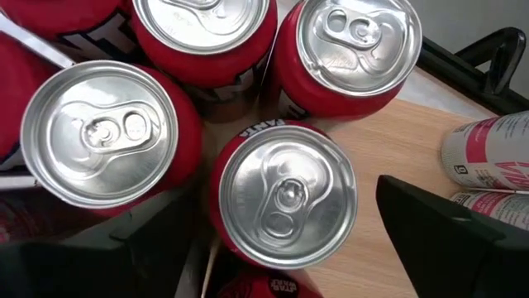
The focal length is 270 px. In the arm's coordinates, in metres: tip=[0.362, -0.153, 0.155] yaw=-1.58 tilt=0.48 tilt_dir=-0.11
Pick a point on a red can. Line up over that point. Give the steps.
Red can: pixel (284, 194)
Spot straight below the gripper: (288, 194)
Error right in the picture ≈ -0.002 m
Error up in the picture ≈ 0.000 m
Picture right, in the arm's axes = (cos(yaw), sin(yaw)) = (cos(-1.58), sin(-1.58)) = (-0.009, -1.000)
Picture up, in the arm's axes = (-sin(yaw), cos(yaw)) = (1.000, -0.009)
Move = error right * picture right + error up * picture up = -0.002 * (-0.009, -1.000) + 0.000 * (1.000, -0.009) = (0.000, 0.002) m
Target = tip + move = (0.362, -0.153) + (0.000, 0.002) = (0.362, -0.151) m
Distance to move = sqrt(0.000^2 + 0.002^2) = 0.002 m
Lined up before moving (within 0.02 m)? 0.002 < 0.02, so yes
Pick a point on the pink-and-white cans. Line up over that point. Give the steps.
Pink-and-white cans: pixel (488, 153)
Spot straight below the gripper: (288, 194)
Error right in the picture ≈ 0.159 m
Error up in the picture ≈ 0.024 m
Picture right, in the arm's axes = (cos(yaw), sin(yaw)) = (cos(-1.58), sin(-1.58)) = (-0.009, -1.000)
Picture up, in the arm's axes = (-sin(yaw), cos(yaw)) = (1.000, -0.009)
Move = error right * picture right + error up * picture up = 0.159 * (-0.009, -1.000) + 0.024 * (1.000, -0.009) = (0.023, -0.159) m
Target = tip + move = (0.362, -0.153) + (0.023, -0.159) = (0.385, -0.312) m
Distance to move = sqrt(0.023^2 + (-0.159)^2) = 0.161 m
Lined up before moving (within 0.02 m)? 0.161 >= 0.02, so no
